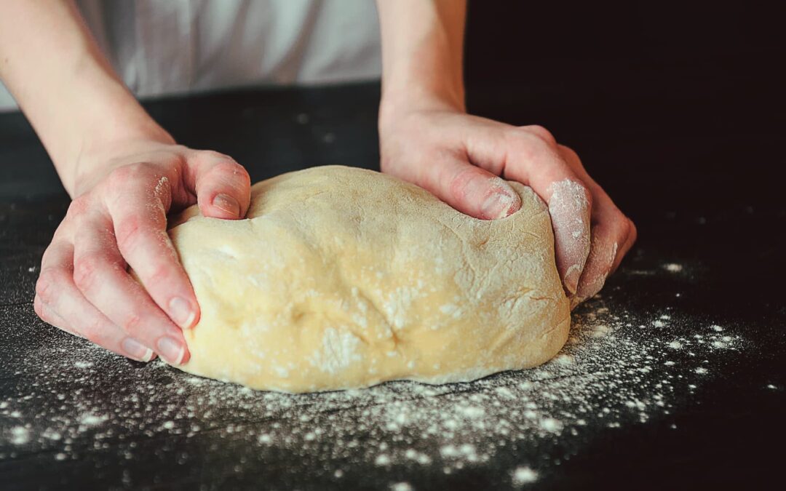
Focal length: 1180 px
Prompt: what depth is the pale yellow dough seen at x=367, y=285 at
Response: 23.3in

